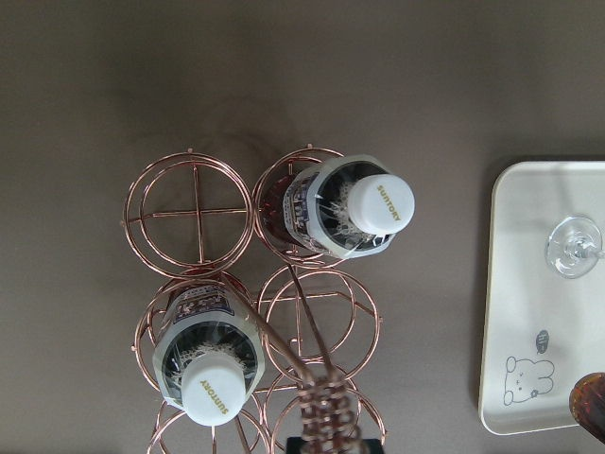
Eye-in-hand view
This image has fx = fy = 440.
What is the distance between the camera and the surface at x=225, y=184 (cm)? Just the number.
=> 41.1
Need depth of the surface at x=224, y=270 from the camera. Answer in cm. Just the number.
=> 41.9
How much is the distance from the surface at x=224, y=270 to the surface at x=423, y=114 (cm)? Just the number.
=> 24.7
